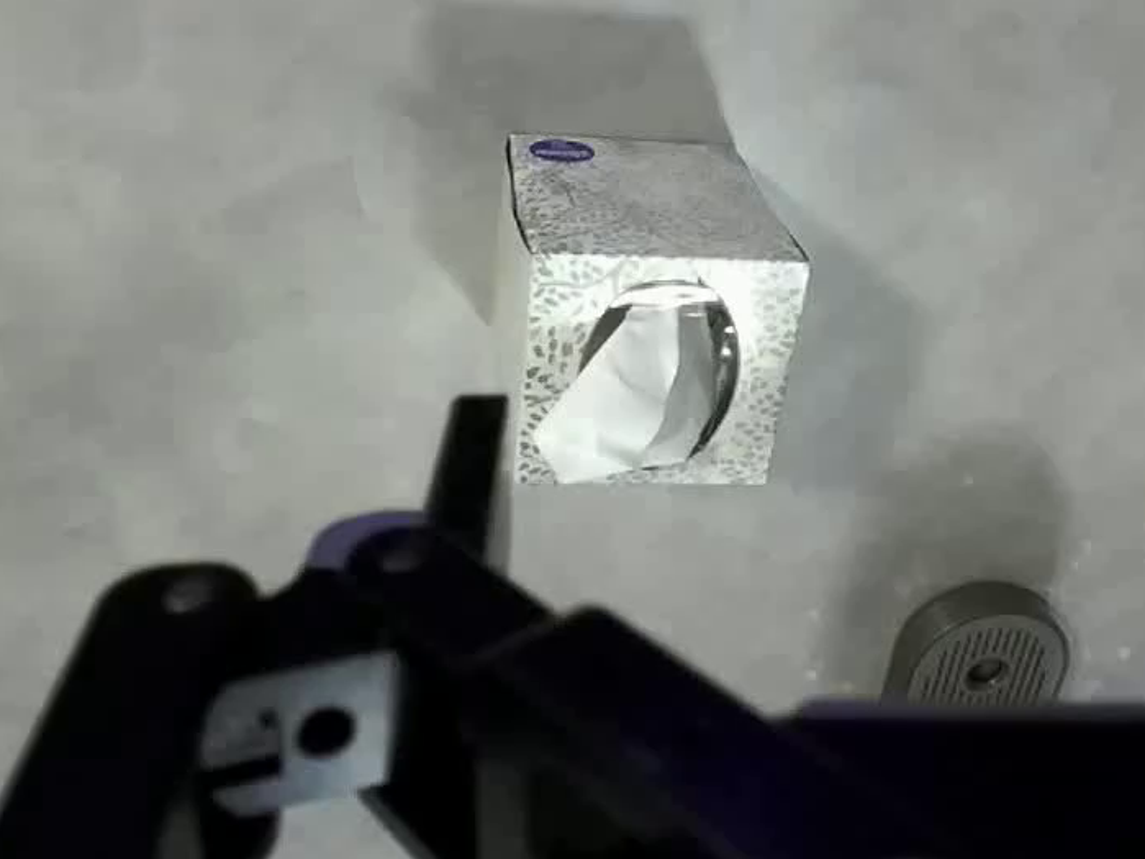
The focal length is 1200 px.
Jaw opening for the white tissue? Best guess: 0.080m.
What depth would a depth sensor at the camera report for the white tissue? 0.466m, roughly.
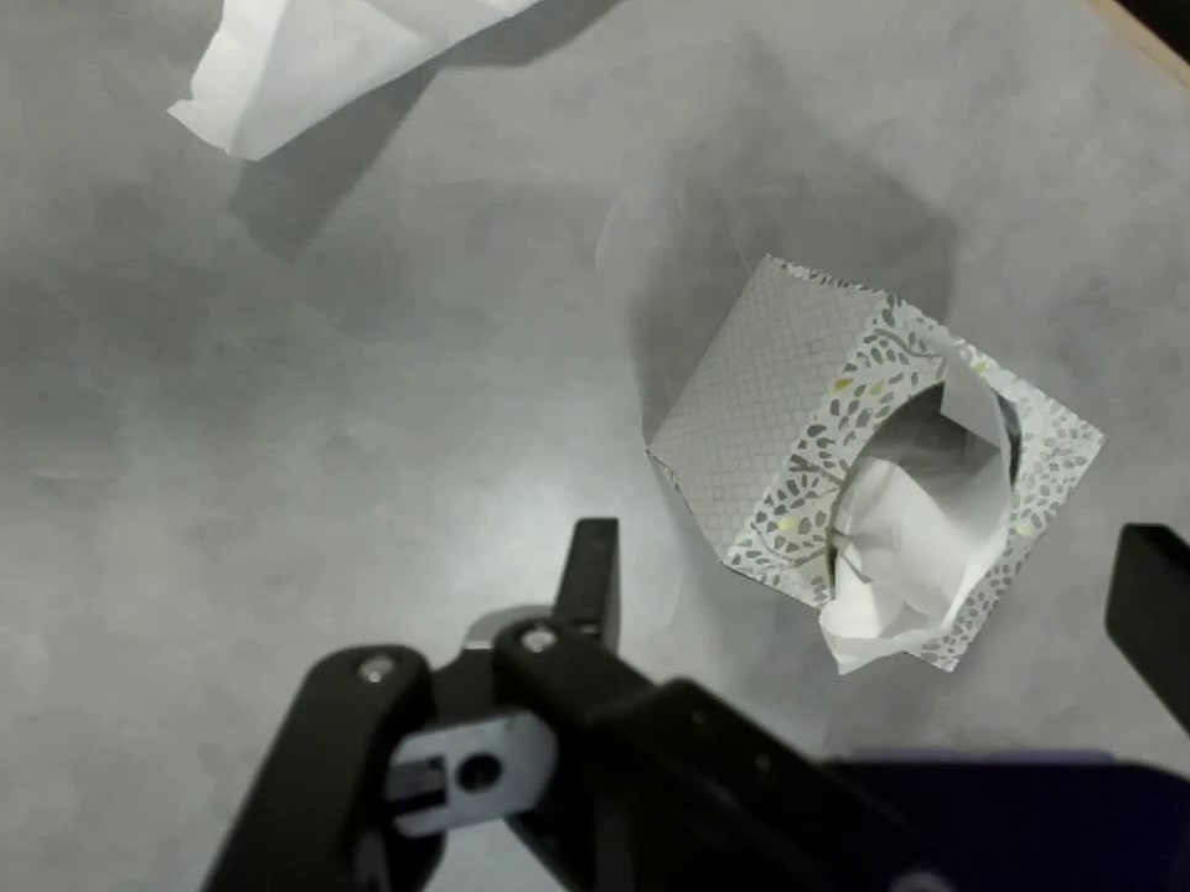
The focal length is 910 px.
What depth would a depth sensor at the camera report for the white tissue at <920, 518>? 0.294m, roughly.
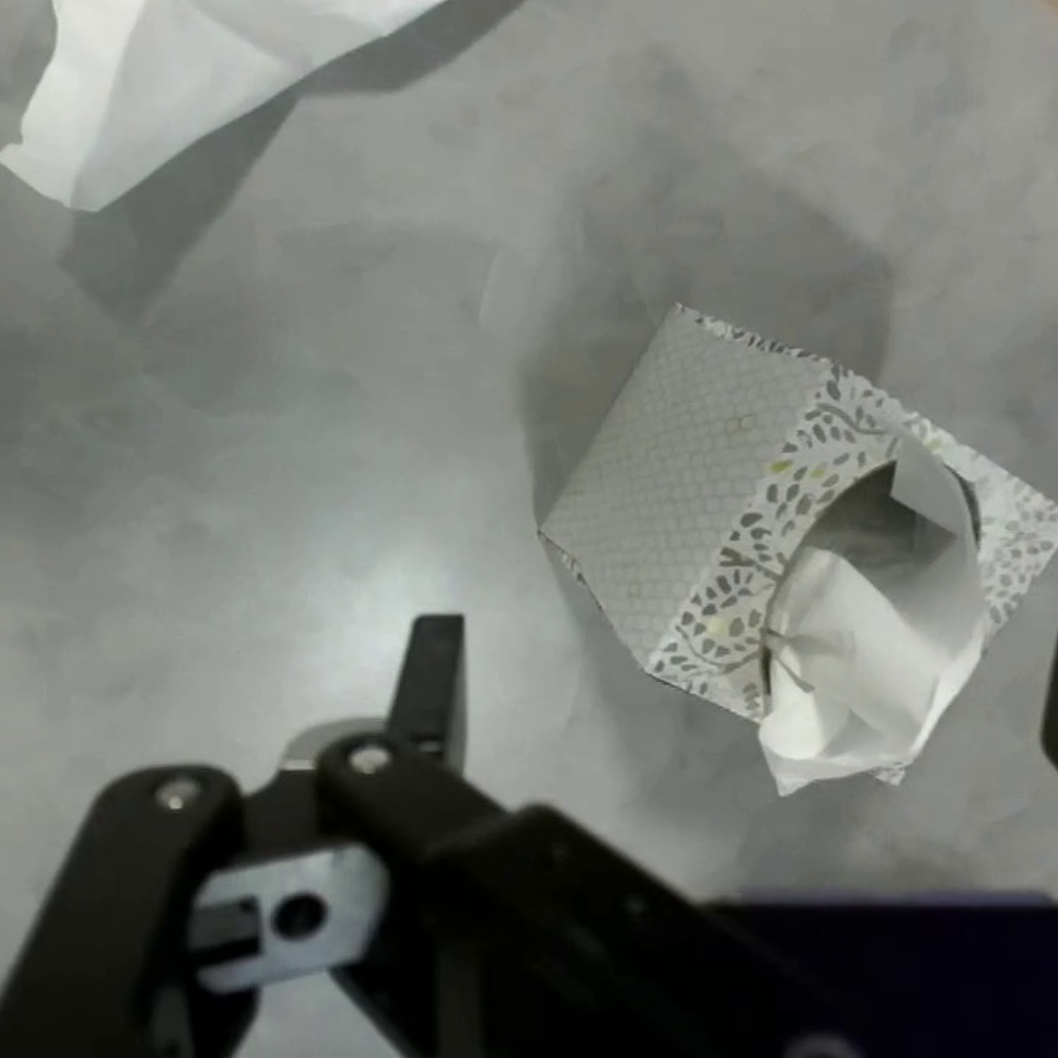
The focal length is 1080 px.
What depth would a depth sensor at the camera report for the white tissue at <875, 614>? 0.303m, roughly.
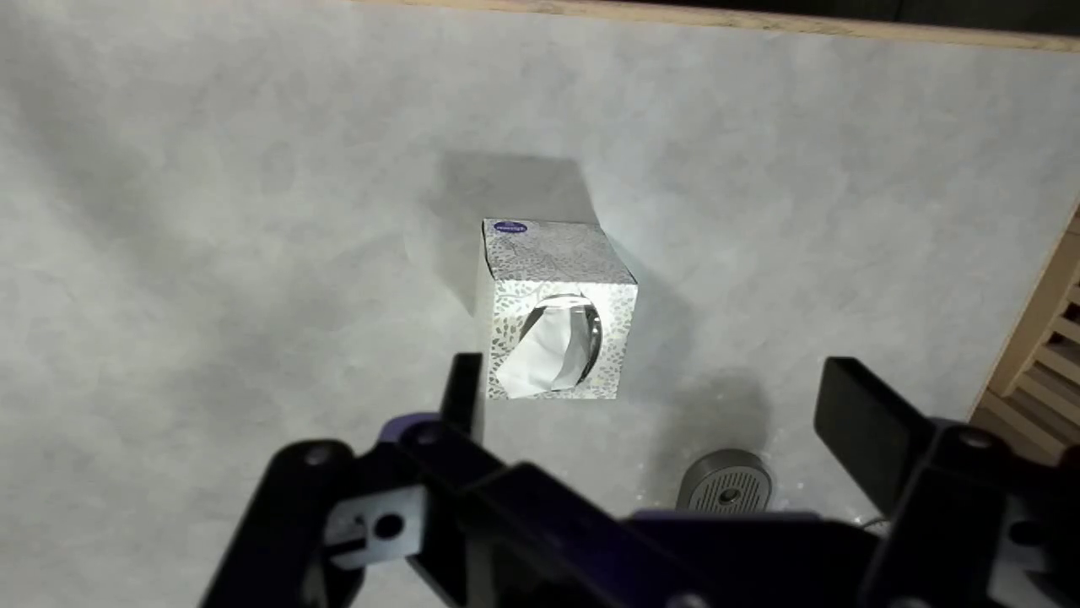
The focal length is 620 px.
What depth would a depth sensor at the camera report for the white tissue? 0.466m, roughly.
